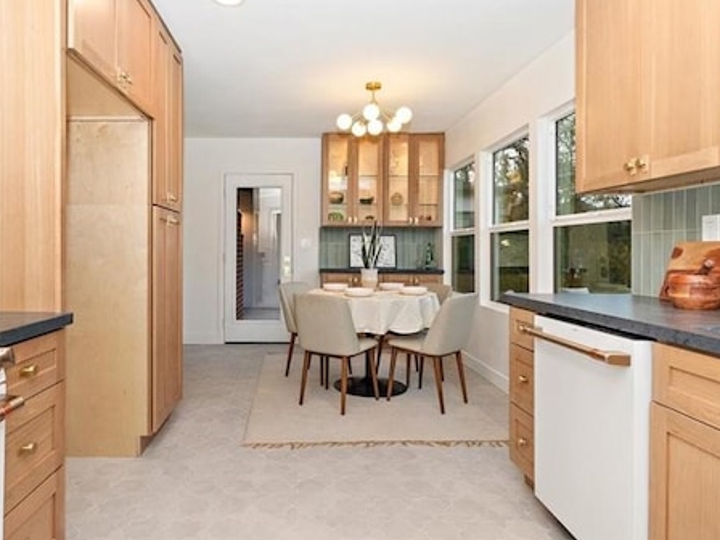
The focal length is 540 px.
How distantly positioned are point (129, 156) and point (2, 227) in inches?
41.6

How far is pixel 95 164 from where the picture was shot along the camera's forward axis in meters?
2.63

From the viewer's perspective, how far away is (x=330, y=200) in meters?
5.91

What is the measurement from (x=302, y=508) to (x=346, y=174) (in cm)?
427

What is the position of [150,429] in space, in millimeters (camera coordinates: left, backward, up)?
(1098, -2684, -838)

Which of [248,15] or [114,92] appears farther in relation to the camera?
[248,15]

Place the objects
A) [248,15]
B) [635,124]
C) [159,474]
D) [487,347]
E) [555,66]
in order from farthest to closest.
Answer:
[487,347] > [555,66] > [248,15] > [159,474] > [635,124]

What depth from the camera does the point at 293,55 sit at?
3.58 m

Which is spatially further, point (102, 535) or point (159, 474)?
point (159, 474)

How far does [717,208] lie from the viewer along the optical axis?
2156 mm

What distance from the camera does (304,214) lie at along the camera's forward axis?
6.16 metres

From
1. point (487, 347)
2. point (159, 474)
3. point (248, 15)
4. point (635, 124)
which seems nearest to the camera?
point (635, 124)

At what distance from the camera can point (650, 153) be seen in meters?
2.00

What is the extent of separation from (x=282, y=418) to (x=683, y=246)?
2.31m

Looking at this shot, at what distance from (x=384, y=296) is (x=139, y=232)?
5.98 feet

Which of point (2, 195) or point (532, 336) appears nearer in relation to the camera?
point (2, 195)

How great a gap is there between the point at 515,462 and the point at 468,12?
2.32m

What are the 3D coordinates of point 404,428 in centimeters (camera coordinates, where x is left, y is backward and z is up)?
(-26, -326, -96)

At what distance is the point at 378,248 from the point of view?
19.9 feet

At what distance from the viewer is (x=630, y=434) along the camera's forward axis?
5.13 feet

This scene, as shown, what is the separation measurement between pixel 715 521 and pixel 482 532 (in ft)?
3.05

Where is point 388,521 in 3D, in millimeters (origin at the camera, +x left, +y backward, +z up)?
(-106, -2115, -994)

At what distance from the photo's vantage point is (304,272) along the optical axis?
20.1ft
